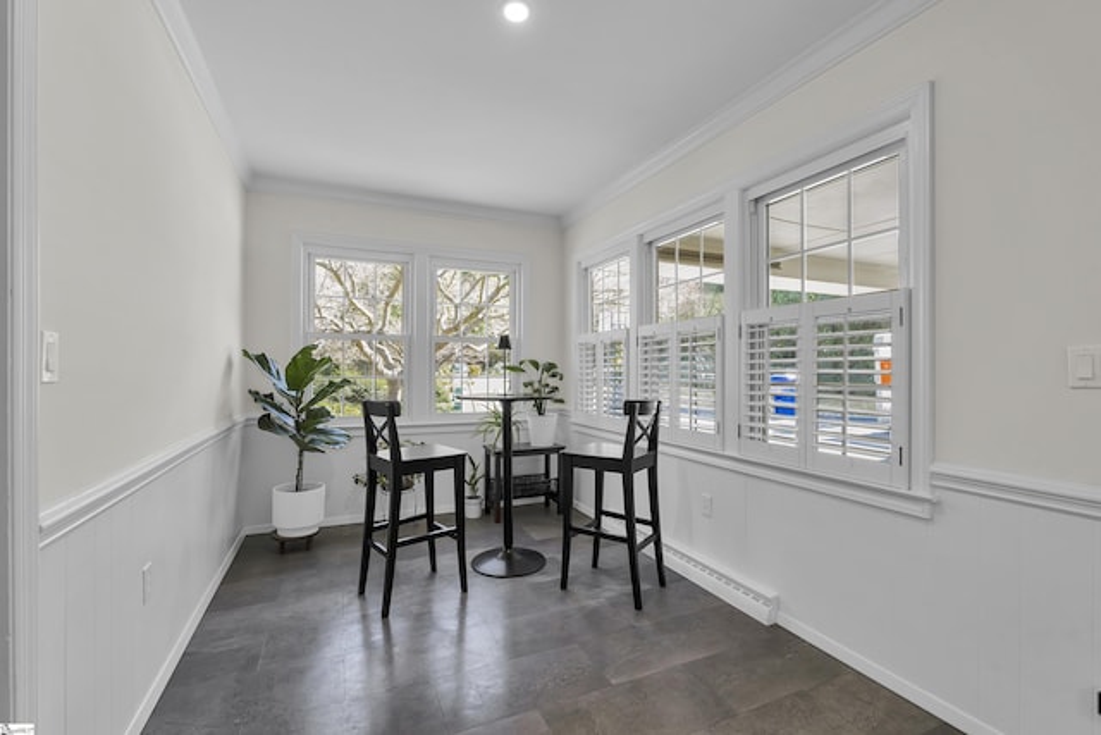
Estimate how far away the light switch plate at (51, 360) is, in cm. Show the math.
Edge pixels: (49, 330), (49, 383)
Real size ≈ 12.3 cm
Size in pixels = 383 - 330 = 53 px
Focal length ≈ 510 px
Distance from the camera = focal length * real size / size in pixels = 510 * 12.3 / 53 = 118.4 cm
